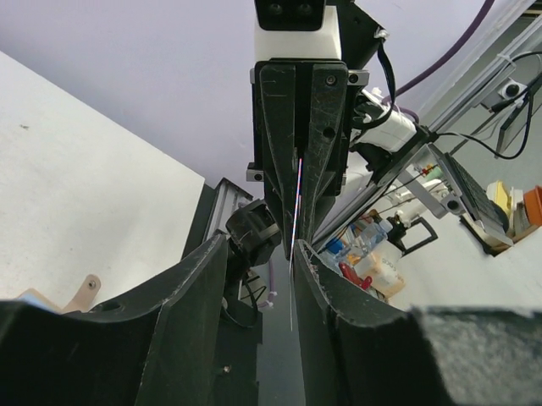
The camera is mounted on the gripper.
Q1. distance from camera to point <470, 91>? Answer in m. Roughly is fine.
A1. 0.70

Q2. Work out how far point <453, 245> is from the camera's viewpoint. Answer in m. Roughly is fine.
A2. 2.62

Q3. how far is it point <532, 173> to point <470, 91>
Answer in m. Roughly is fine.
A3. 2.32

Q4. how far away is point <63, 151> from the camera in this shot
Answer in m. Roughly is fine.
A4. 0.55

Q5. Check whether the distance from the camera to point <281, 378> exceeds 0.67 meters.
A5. Nope.

